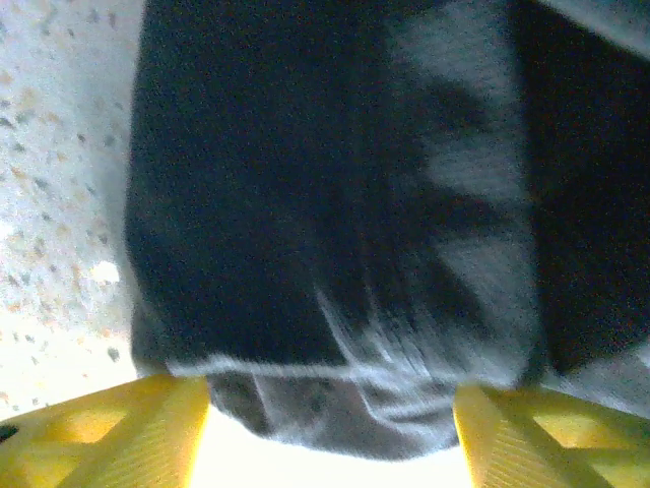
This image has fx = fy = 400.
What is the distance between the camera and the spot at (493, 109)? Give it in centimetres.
7 centimetres
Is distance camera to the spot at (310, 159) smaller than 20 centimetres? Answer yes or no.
yes
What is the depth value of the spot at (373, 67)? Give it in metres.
0.08 metres
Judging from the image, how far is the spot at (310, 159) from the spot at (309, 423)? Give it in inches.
3 inches
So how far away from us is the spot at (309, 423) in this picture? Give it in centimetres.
11 centimetres
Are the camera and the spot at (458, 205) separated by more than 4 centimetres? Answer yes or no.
yes
